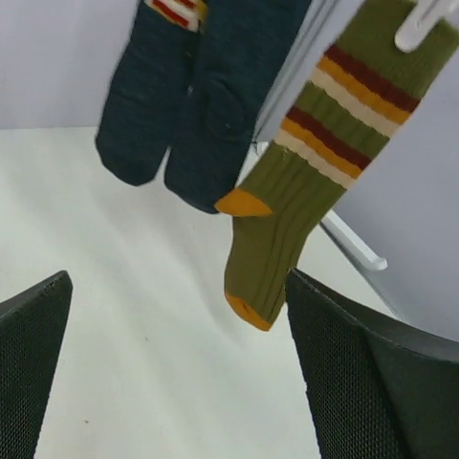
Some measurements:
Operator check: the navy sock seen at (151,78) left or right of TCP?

left

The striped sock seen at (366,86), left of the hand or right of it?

right

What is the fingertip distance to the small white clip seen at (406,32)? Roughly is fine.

21 centimetres

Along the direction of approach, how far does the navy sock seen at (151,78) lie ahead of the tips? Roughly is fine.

25 centimetres

